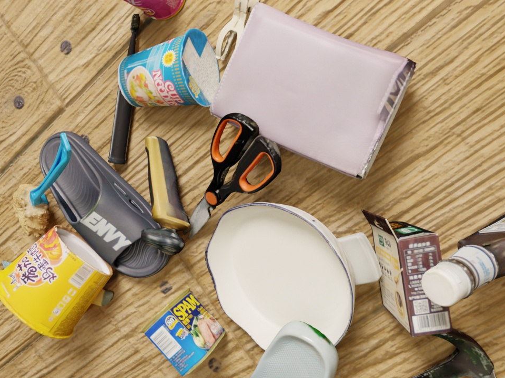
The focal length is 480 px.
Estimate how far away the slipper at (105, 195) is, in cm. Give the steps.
Opposite edges: (42, 147), (163, 267)
Physical size parallel to the image plane ≈ 24.6 cm
Size in the image = √((163 - 42)² + (267 - 147)²) = 170 px
Depth = focal length · physical size / size in the image = 480 · 24.6 / 170 = 69.5 cm
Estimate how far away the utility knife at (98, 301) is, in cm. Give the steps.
Opposite edges: (2, 265), (113, 297)
Physical size parallel to the image plane ≈ 18.4 cm
Size in the image = √((113 - 2)² + (297 - 265)²) = 116 px
Depth = focal length · physical size / size in the image = 480 · 18.4 / 116 = 76.1 cm
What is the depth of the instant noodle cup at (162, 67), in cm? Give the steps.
Opposite edges: (118, 67), (219, 67)
Physical size parallel to the image plane ≈ 13.3 cm
Size in the image = 219 - 118 = 101 px
Depth = focal length · physical size / size in the image = 480 · 13.3 / 101 = 63.2 cm
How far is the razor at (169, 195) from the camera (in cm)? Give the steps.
Opposite edges: (165, 140), (162, 252)
Physical size parallel to the image plane ≈ 15.3 cm
Size in the image = √((165 - 162)² + (252 - 140)²) = 112 px
Depth = focal length · physical size / size in the image = 480 · 15.3 / 112 = 65.6 cm
